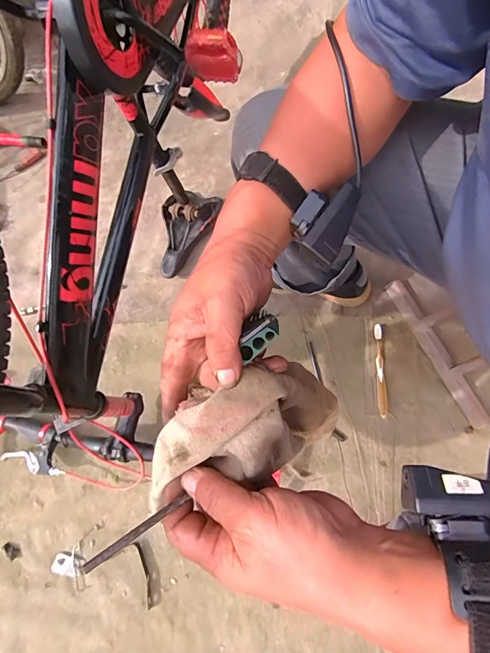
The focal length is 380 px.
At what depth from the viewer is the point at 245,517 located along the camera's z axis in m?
0.240

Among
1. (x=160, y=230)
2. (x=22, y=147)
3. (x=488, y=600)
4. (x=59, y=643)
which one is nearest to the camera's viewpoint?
(x=488, y=600)

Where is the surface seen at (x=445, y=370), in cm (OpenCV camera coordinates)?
(39.2, 8.5, 72.0)

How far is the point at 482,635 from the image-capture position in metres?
0.198

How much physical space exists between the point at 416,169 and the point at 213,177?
0.652 meters

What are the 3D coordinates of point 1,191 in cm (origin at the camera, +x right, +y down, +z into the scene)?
(-59.2, -33.7, 97.7)

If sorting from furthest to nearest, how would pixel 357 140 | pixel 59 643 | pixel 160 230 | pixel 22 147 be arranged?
pixel 22 147, pixel 160 230, pixel 59 643, pixel 357 140

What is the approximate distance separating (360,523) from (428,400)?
0.555m

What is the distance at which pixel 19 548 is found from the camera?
738mm

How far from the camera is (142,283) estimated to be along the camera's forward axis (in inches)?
34.62

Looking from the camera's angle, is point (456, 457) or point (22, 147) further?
point (22, 147)

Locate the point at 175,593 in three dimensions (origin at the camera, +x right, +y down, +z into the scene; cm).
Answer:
(-11.0, 44.1, 68.2)

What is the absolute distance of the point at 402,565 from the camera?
0.225m

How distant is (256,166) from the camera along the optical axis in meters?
0.303

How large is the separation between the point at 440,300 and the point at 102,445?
70.0 cm

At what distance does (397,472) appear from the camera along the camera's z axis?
695 millimetres

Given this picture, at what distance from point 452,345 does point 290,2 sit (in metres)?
1.078

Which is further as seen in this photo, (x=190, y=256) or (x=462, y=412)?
(x=190, y=256)

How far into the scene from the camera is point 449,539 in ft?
0.779

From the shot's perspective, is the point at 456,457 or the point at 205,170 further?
the point at 205,170

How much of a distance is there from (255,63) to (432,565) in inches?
47.19

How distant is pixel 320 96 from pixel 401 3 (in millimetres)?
83

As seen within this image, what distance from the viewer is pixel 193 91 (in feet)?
2.334
